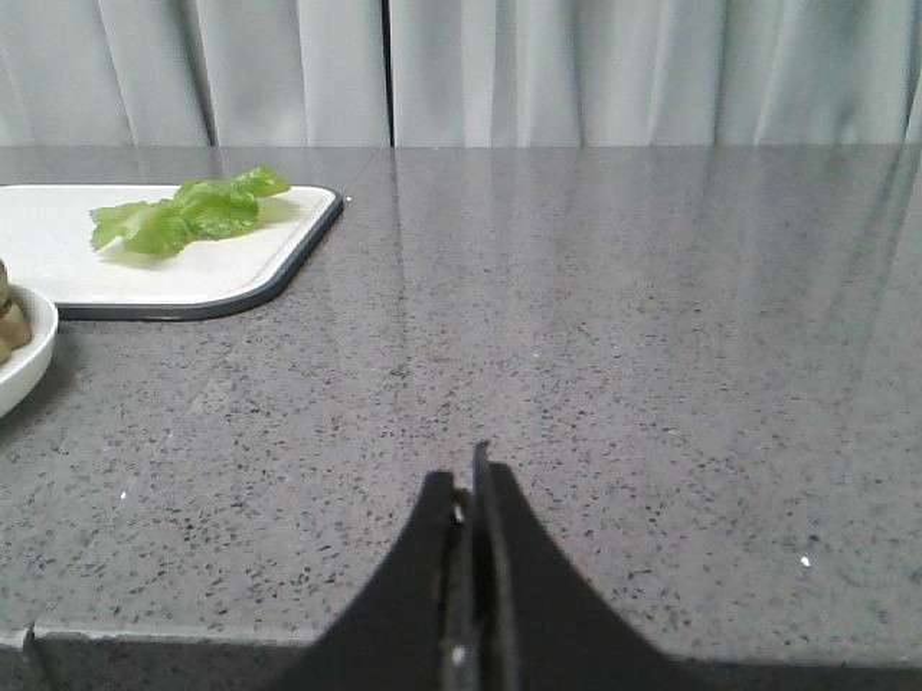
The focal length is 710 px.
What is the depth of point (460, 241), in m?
0.48
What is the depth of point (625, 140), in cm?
73.9
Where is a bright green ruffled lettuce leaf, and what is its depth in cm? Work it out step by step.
Pixel: (209, 209)
Endpoints: (92, 245), (289, 184)
Span in pixels = √((289 - 92)² + (245 - 184)²) = 206 px
Physical span ≈ 14.3 cm
Depth = focal length × physical span / span in pixels = 710 × 14.3 / 206 = 49.3 cm
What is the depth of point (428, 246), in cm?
47.6
